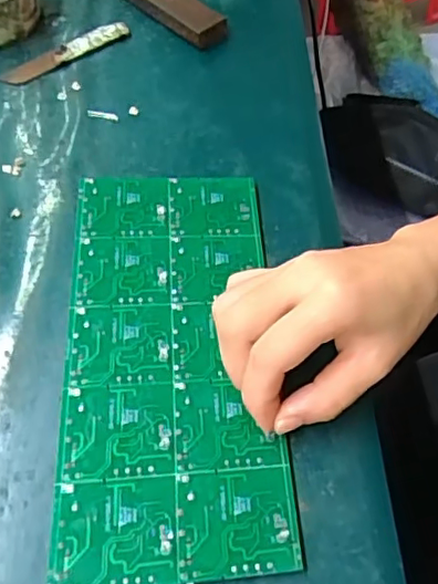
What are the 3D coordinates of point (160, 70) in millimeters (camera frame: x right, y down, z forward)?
(-43, -169, 462)

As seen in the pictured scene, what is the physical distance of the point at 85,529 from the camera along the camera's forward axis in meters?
0.283

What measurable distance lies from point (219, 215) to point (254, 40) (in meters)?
0.202

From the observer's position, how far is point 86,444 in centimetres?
30.2

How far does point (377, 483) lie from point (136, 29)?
384mm

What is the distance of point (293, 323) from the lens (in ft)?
0.909

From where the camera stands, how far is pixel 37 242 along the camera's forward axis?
37.9cm

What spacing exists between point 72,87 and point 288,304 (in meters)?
0.262

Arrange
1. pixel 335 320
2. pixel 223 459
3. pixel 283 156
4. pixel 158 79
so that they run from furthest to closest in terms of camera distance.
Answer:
pixel 158 79
pixel 283 156
pixel 223 459
pixel 335 320

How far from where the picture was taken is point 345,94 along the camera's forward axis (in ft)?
3.125

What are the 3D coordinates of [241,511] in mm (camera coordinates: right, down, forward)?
(11, 98, 289)

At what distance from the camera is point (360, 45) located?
0.986 metres

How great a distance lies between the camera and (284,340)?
0.277m

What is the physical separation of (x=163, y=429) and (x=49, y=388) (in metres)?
0.065

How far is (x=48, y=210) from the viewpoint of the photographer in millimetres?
391

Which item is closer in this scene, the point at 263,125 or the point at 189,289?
the point at 189,289

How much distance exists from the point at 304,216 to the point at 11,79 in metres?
0.244

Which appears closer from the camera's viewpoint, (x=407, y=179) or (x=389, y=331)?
(x=389, y=331)

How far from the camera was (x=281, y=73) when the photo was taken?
472mm

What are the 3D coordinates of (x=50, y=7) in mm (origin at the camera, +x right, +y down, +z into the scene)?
(-136, -233, 501)

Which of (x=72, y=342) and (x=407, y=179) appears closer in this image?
(x=72, y=342)

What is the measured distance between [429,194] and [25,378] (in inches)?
23.78

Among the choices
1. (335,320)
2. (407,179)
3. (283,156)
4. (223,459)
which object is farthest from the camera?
(407,179)
